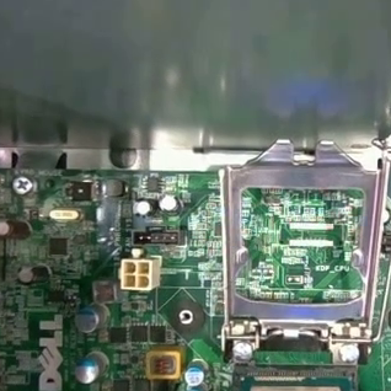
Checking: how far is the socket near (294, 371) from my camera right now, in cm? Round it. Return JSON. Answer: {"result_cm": 16}
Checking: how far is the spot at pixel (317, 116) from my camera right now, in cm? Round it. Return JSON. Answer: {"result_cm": 12}
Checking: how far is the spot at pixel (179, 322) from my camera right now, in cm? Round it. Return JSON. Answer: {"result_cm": 17}
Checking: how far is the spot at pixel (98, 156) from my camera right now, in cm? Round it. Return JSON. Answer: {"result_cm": 18}
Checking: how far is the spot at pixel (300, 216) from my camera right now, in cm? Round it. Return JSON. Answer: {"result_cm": 16}
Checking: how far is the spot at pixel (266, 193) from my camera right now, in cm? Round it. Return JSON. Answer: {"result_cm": 17}
